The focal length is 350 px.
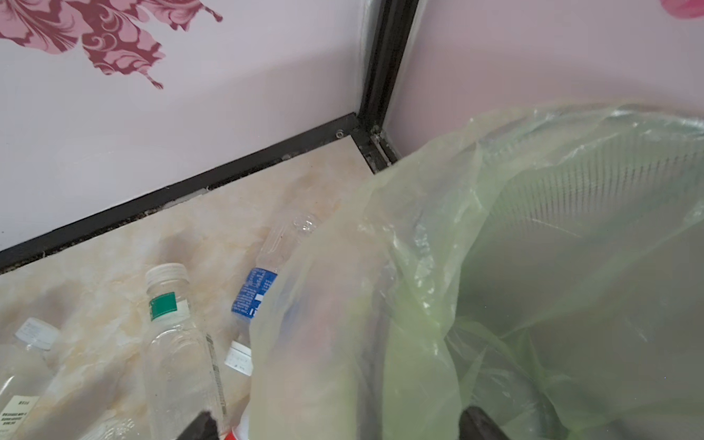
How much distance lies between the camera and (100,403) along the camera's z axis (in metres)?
0.33

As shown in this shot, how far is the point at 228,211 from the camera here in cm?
43.2

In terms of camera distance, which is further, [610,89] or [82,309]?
[82,309]

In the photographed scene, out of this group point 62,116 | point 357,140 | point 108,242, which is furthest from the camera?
point 357,140

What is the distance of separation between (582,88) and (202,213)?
396 millimetres

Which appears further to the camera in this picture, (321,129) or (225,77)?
(321,129)

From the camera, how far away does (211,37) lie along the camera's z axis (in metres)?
0.36

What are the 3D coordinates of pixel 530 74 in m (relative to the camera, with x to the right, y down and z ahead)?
(0.150, -0.115, 0.308)

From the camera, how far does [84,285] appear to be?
375mm

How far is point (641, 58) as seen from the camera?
234 millimetres

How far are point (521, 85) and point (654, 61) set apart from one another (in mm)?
100

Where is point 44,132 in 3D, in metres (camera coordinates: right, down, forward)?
(-0.304, -0.081, 0.337)

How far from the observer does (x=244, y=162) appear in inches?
19.05

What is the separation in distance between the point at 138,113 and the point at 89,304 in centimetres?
20.0

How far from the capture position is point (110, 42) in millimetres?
312

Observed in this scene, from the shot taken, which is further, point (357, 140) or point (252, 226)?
point (357, 140)

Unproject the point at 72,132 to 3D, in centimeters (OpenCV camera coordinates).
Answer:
(-28.8, -8.4, 35.3)

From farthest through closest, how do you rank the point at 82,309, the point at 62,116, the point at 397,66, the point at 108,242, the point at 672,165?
the point at 397,66 → the point at 108,242 → the point at 82,309 → the point at 62,116 → the point at 672,165

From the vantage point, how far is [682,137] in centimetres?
17.8

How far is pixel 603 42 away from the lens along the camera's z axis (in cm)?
25.0

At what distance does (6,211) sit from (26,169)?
0.197 feet

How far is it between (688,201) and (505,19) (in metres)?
0.20

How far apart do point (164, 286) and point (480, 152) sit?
12.52 inches
